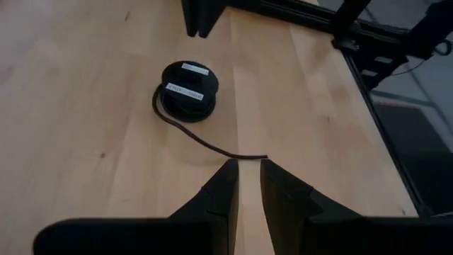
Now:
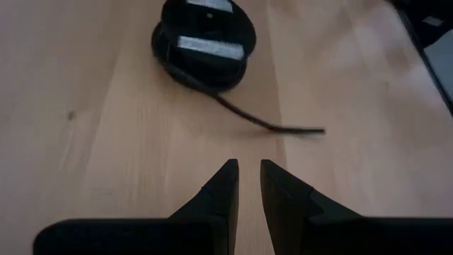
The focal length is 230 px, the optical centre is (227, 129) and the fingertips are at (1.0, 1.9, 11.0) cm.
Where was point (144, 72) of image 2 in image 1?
[146, 120]
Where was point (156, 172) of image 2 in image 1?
[154, 190]
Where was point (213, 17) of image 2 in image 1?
[196, 78]
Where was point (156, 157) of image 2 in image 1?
[155, 179]
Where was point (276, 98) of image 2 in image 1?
[236, 134]
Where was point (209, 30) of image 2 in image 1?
[189, 83]
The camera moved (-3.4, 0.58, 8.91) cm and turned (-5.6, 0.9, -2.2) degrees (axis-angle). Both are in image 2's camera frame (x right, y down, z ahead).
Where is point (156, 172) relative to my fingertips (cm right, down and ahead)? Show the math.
Match in image 1: (154, 190)
Lens distortion: small
With the camera's turn undone = (154, 190) rotated by (5.6, -0.9, 2.2) degrees = (150, 164)
Shift in y = 164 − 172 = -8 px, too small to triangulate
Estimated depth ≈ 13.7 cm
Right of the camera = (x − centre x) × depth ÷ focal length = (156 − 227) × 13.7 ÷ 230 = -4.2 cm
Down from the camera = (y − centre y) × depth ÷ focal length = (172 − 129) × 13.7 ÷ 230 = 2.6 cm
From the fingertips = (right, down, depth) − fingertips = (-4.2, 2.6, 13.7) − (1.0, 1.9, 11.0) = (-5.2, 0.7, 2.7) cm
Between the fingers? no
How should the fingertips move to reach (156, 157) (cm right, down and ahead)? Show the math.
Match in image 1: (155, 179)
Lens distortion: small
With the camera's turn undone = (155, 179) rotated by (5.6, -0.9, 2.2) degrees = (151, 153)
Shift in x = 151 − 156 = -5 px, too small to triangulate
Estimated depth ≈ 14.1 cm
Right of the camera = (x − centre x) × depth ÷ focal length = (156 − 227) × 14.1 ÷ 230 = -4.4 cm
Down from the camera = (y − centre y) × depth ÷ focal length = (157 − 129) × 14.1 ÷ 230 = 1.7 cm
From the fingertips = (right, down, depth) − fingertips = (-4.4, 1.7, 14.1) − (1.0, 1.9, 11.0) = (-5.4, -0.2, 3.1) cm
Between the fingers? no
